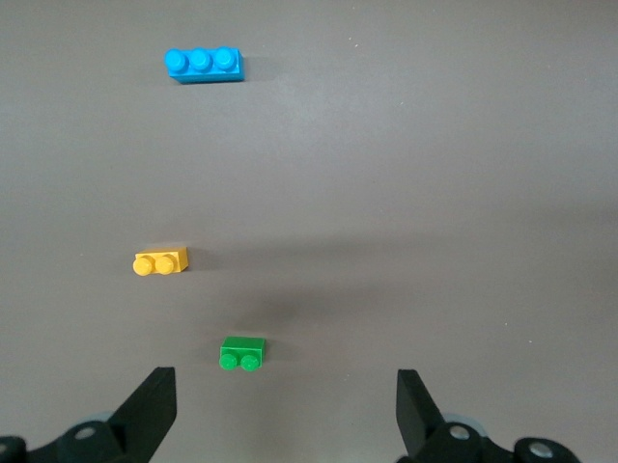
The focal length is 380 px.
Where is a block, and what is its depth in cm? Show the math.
Location: (198, 65)
Opposite edges: (167, 66), (242, 63)
Size in the image = √((242 − 167)² + (66 − 63)²) = 75 px
Actual size ≈ 9.6 cm
Distance from the camera = focal length × actual size / size in the image = 380 × 9.6 / 75 = 48.6 cm
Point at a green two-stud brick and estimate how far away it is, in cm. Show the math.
Location: (238, 351)
Opposite edges: (220, 352), (264, 354)
Size in the image = √((264 − 220)² + (354 − 352)²) = 44 px
Actual size ≈ 6.5 cm
Distance from the camera = focal length × actual size / size in the image = 380 × 6.5 / 44 = 56.1 cm
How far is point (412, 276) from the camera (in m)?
0.583
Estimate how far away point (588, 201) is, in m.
0.562
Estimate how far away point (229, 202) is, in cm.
56.0
